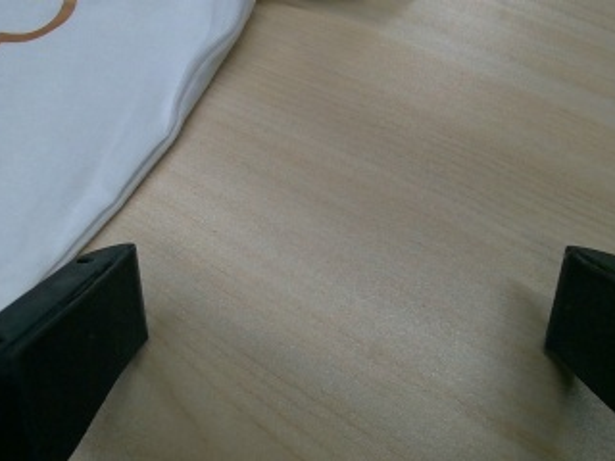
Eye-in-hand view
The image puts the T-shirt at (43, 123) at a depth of twelve centimetres.
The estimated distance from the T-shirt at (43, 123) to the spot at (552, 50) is sixteen centimetres.
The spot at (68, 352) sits six centimetres from the camera.
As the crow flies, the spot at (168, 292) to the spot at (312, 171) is five centimetres.
